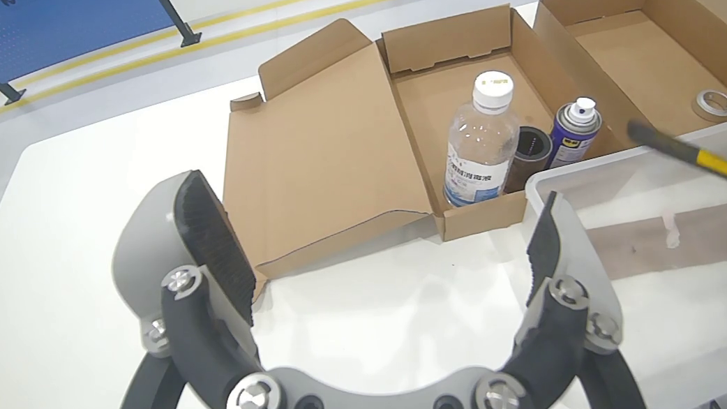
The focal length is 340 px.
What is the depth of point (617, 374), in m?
0.074
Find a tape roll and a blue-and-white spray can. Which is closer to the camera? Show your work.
Tape roll: pixel (715, 106), depth ≈ 43.2 cm
Blue-and-white spray can: pixel (575, 126), depth ≈ 33.2 cm
Compare the depths: 33.2 < 43.2
Closer to the camera: blue-and-white spray can
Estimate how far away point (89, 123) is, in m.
2.021
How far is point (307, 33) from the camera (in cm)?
215.2
